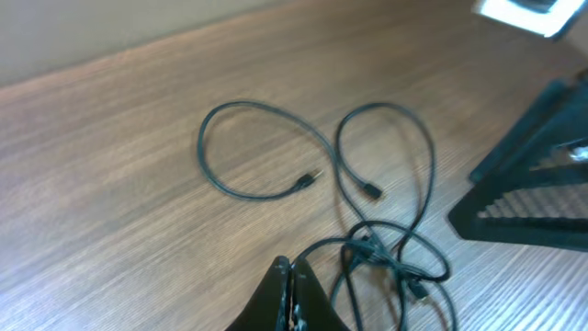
**Question:** I want to know how far the surface at [14, 93] is from the camera.
**Answer:** roughly 13.8 in

**Question:** Where along the depth axis is the surface at [452, 201], counting from the camera?
**Answer:** roughly 15.0 in

**Question:** Where along the depth axis is the surface at [69, 136], counting from the camera?
**Answer:** roughly 13.3 in

**Question:** In terms of distance from the camera, by what margin does the surface at [253, 135] exceed the surface at [172, 234]?
**Answer:** roughly 2.6 in

**Question:** Along the viewing direction, how far away is the surface at [481, 97]?
**Answer:** roughly 18.7 in

**Question:** Along the viewing direction, how far away is the surface at [113, 155]?
**Answer:** roughly 13.2 in

